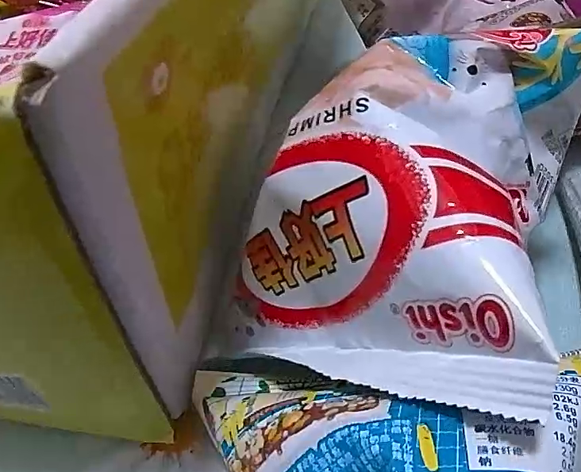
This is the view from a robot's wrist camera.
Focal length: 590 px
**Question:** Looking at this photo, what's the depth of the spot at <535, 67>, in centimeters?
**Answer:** Around 13.8 centimeters.

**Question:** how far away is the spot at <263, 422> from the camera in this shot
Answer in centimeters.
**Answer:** Around 12.5 centimeters.

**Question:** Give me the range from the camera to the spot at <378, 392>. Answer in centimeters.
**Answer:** Around 11.4 centimeters.

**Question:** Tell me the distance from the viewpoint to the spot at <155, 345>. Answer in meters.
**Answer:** Around 0.131 meters.

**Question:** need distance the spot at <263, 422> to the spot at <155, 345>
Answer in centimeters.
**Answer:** Around 3.1 centimeters.

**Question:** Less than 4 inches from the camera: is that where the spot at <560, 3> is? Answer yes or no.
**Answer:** No.

